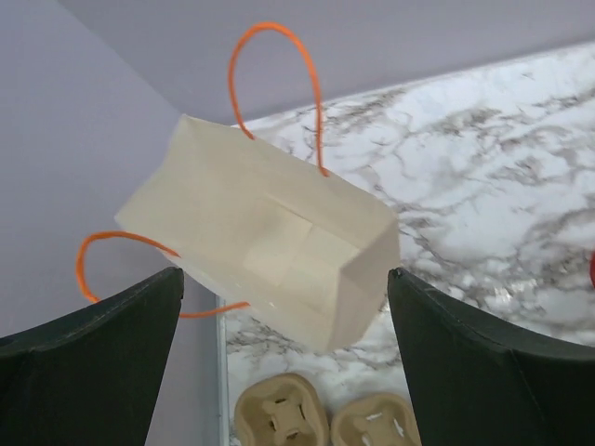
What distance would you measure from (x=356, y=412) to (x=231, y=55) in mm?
486

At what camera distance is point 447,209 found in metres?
0.504

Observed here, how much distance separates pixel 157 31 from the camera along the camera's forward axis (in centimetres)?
43.9

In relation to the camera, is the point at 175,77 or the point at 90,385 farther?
the point at 175,77

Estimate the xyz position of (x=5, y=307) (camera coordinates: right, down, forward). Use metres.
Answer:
(-0.234, 0.063, 0.285)

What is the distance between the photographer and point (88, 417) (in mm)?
82

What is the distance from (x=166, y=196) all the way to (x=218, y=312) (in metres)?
0.271

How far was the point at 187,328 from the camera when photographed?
508 millimetres

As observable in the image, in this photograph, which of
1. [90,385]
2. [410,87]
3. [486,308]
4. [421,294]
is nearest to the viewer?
[90,385]

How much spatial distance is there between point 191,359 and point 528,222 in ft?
1.613

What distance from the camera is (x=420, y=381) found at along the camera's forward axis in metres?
0.109

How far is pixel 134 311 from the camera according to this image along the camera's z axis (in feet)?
0.343

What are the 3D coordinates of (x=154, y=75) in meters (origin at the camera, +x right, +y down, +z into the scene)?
(-0.205, -0.215, 0.511)

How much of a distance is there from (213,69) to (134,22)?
116 millimetres

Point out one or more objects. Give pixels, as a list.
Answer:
- bag (271, 245)

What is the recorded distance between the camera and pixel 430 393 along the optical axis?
0.101 meters

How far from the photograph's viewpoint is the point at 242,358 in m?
0.531

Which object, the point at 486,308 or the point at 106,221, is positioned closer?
the point at 106,221
